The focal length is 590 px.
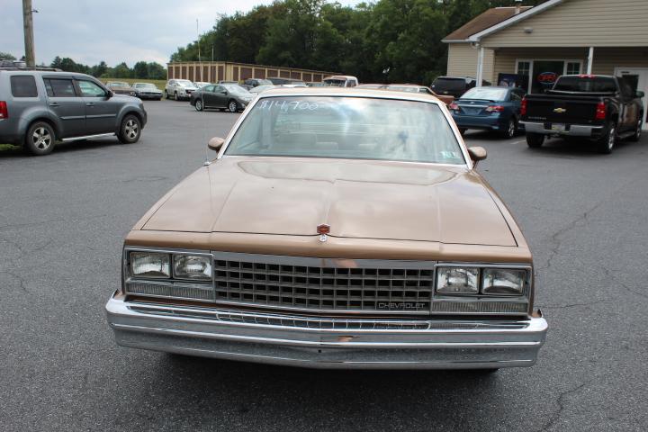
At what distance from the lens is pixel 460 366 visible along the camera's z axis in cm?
269

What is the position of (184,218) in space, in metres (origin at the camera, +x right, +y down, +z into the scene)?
(-0.70, 0.01, 2.95)

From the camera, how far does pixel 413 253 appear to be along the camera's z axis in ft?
8.67

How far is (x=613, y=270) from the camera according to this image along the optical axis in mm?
5520

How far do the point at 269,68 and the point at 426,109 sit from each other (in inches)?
2296

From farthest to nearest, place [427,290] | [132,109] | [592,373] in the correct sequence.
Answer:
[132,109]
[592,373]
[427,290]

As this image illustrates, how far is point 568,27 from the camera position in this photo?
66.8ft

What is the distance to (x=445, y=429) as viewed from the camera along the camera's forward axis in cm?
291

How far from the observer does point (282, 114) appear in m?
4.42

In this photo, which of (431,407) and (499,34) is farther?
(499,34)

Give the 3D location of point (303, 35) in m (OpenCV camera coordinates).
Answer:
(-2.55, -22.75, 73.94)

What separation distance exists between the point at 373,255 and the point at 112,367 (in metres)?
1.82

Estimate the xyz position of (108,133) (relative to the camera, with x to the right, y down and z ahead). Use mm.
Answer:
(-5349, -2043, 14555)

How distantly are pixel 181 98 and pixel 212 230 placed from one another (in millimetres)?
42311

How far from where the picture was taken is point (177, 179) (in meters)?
10.1

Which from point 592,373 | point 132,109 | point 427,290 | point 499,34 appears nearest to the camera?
point 427,290

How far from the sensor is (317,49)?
70.2 meters

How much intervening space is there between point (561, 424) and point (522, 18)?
68.0 feet

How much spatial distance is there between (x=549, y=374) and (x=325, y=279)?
5.52 ft

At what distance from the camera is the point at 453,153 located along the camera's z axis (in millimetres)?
4180

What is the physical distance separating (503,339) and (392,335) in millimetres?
516

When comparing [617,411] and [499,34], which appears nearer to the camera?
[617,411]

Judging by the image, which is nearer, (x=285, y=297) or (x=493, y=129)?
(x=285, y=297)
